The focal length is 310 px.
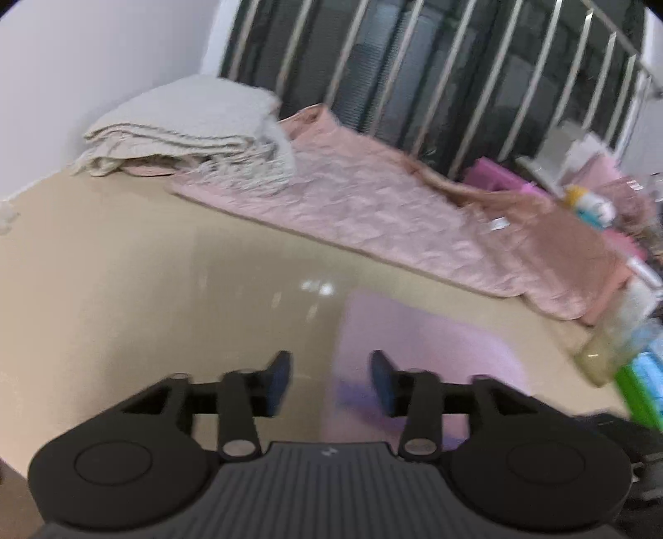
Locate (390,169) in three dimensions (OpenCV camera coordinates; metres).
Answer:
(0.150, -0.279, 0.727)

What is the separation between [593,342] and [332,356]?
1.113ft

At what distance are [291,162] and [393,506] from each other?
426 mm

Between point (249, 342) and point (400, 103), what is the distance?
781 millimetres

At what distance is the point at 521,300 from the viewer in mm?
382

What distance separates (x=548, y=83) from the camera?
2.021ft

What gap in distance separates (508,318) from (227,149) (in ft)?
1.356

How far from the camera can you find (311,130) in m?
0.691

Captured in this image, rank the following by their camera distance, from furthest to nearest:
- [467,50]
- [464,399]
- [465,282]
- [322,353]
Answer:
[467,50] > [465,282] > [322,353] > [464,399]

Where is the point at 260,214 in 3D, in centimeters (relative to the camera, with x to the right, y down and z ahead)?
(-7.9, -7.6, 34.1)

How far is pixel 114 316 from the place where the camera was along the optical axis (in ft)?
0.570

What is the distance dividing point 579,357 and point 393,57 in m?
0.772

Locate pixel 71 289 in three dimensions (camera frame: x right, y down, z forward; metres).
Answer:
(-0.196, 0.005, 0.175)

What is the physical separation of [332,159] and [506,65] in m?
0.605

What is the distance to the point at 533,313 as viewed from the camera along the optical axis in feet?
1.189

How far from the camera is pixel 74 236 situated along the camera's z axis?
224 mm

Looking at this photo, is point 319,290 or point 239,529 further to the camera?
point 319,290

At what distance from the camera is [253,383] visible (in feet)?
0.305

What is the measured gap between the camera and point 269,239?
0.316m

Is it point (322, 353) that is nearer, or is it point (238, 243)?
point (322, 353)

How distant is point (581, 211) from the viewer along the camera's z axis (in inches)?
17.66

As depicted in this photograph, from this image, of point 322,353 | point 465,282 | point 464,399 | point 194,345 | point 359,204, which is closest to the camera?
point 464,399

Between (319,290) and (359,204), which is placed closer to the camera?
(319,290)
